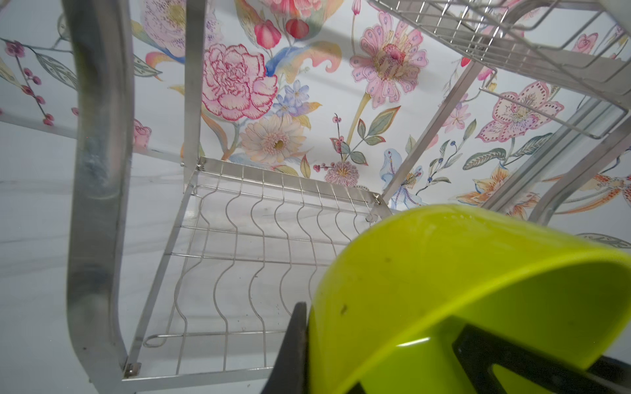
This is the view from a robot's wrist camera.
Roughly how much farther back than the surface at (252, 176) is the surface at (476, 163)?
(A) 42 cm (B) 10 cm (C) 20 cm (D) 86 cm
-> (C) 20 cm
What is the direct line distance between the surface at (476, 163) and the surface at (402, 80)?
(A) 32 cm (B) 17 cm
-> (A) 32 cm
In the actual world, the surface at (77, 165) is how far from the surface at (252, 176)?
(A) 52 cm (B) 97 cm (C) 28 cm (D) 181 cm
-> (C) 28 cm
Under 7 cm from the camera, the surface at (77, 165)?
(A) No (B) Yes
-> (A) No
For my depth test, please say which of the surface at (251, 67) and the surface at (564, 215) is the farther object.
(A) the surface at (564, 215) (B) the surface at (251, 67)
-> (A) the surface at (564, 215)
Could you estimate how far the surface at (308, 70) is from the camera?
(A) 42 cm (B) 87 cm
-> (A) 42 cm
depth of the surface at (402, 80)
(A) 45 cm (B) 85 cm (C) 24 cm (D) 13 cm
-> (A) 45 cm
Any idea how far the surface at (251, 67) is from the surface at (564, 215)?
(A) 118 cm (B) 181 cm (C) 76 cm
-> (C) 76 cm
